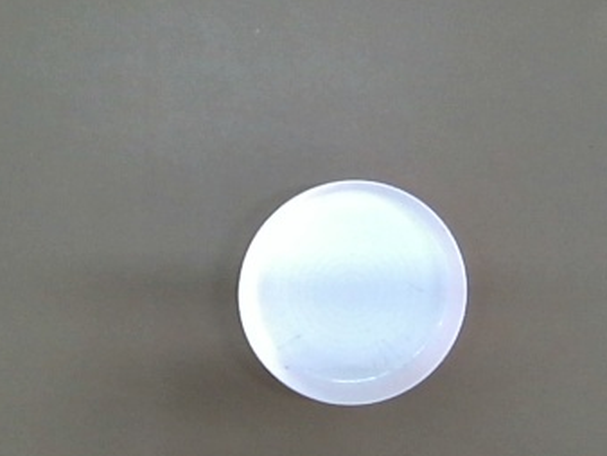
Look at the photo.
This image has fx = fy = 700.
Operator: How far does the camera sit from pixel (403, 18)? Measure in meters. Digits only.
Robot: 0.558
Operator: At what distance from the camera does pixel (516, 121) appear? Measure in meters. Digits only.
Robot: 0.572
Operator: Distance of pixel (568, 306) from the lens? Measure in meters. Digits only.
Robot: 0.591
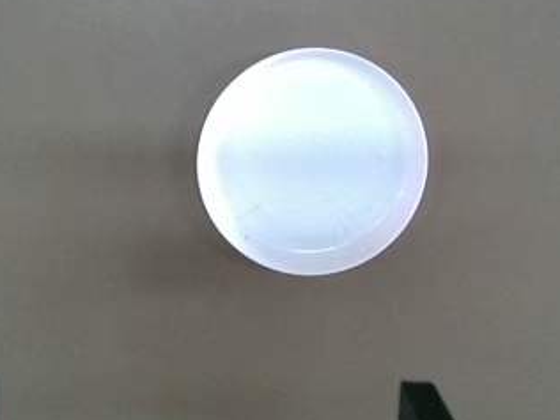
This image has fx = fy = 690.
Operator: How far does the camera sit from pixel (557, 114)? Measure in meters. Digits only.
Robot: 0.571
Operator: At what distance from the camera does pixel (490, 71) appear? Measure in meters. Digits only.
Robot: 0.557
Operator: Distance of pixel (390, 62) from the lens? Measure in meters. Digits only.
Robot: 0.548
